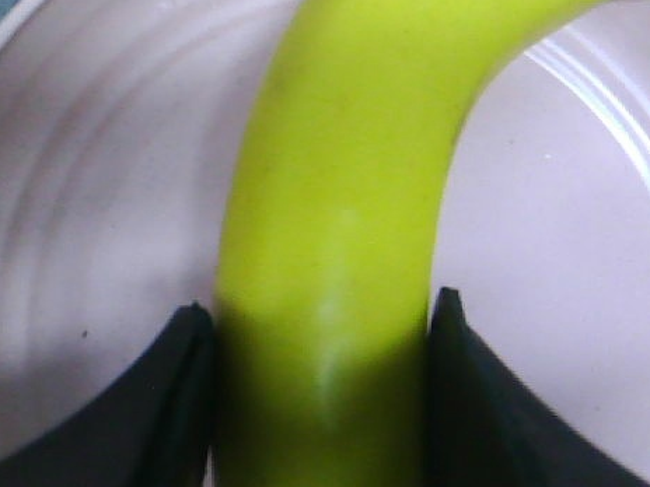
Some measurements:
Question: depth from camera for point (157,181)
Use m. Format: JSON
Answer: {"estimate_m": 0.148}

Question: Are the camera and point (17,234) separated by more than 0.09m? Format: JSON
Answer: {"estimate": true}

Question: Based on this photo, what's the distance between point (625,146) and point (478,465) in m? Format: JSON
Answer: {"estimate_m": 0.112}

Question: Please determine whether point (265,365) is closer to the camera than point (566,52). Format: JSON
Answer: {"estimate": true}

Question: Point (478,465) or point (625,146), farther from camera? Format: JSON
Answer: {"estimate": "point (625,146)"}

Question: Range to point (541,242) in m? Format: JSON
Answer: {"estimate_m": 0.168}

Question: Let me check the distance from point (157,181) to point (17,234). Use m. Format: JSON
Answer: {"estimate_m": 0.029}

